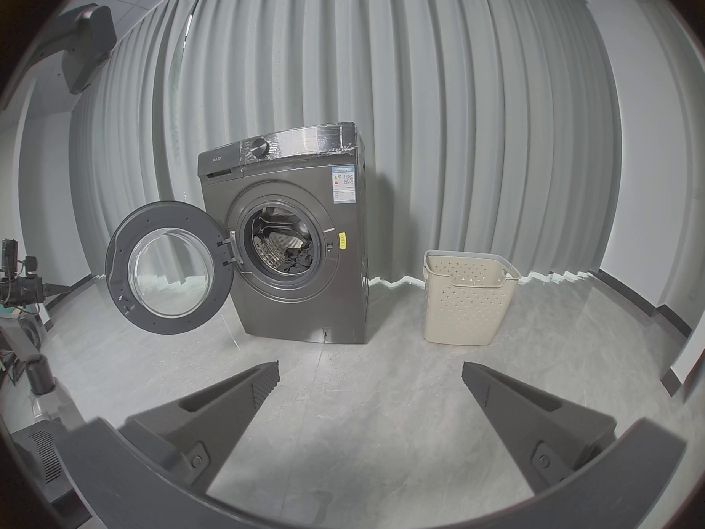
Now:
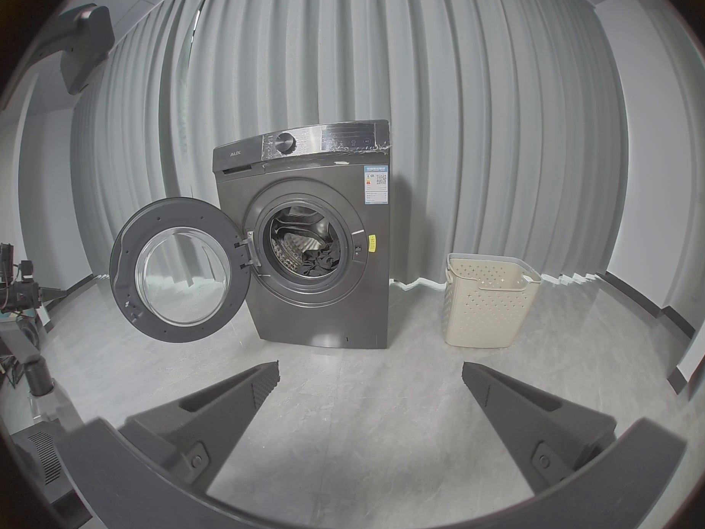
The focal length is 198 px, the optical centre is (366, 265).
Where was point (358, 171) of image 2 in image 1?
[326, 172]
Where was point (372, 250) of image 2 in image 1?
[342, 248]
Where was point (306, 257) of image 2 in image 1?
[288, 255]
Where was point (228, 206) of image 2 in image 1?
[212, 207]
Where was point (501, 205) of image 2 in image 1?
[486, 203]
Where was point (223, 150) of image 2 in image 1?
[206, 155]
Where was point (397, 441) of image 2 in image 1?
[366, 433]
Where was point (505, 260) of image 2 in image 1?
[485, 257]
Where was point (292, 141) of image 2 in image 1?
[265, 146]
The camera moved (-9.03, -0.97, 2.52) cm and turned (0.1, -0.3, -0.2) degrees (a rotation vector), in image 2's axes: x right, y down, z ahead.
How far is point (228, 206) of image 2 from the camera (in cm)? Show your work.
In image 1: (212, 207)
Lens distortion: too large to triangulate
Estimated depth ≈ 58.7 cm
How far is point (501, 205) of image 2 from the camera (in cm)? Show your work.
In image 1: (486, 203)
Lens distortion: too large to triangulate
Estimated depth ≈ 106.1 cm
